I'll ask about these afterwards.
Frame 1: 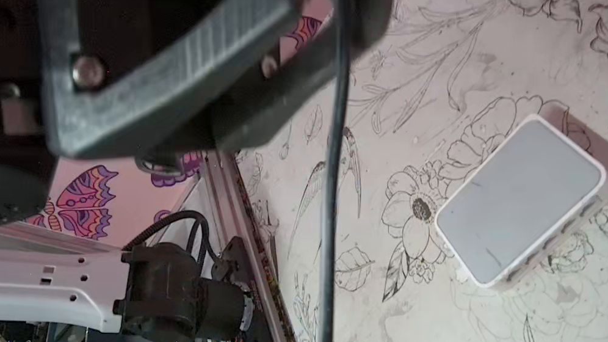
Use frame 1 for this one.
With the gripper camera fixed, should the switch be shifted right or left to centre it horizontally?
Left
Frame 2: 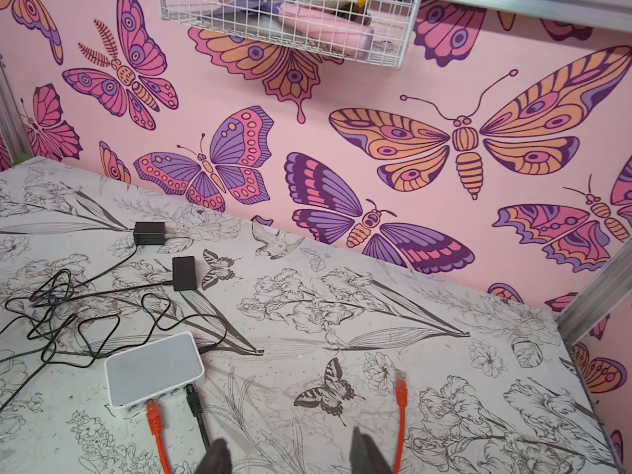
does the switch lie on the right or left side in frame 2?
Left
